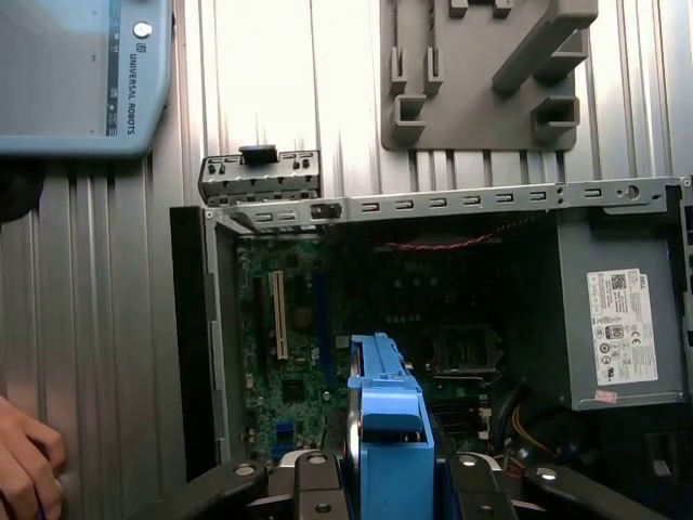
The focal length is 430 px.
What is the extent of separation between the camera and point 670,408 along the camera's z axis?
0.293 metres

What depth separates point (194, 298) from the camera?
27.1cm

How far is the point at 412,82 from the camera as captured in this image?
44.6 centimetres

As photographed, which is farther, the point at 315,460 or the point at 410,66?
the point at 410,66

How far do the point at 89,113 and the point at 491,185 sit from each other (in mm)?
412

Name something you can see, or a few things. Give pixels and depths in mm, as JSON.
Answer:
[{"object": "motherboard", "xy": [325, 326], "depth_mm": 425}, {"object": "disk", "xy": [390, 432], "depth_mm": 119}]

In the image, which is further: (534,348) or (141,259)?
(141,259)

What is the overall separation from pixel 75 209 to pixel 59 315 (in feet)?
0.366

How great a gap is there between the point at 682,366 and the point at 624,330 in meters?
0.047

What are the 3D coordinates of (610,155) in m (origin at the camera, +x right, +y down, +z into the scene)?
(0.283, -0.118, 0.455)

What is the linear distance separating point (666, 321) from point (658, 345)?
17 mm

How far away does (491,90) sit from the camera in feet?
1.474

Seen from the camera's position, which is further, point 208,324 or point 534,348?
point 534,348

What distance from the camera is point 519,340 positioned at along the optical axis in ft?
1.217

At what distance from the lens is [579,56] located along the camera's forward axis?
0.415m

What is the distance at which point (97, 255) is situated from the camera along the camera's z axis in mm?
442

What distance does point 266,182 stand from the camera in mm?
315

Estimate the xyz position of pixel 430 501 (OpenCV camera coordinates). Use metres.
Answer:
(0.023, 0.063, 0.114)
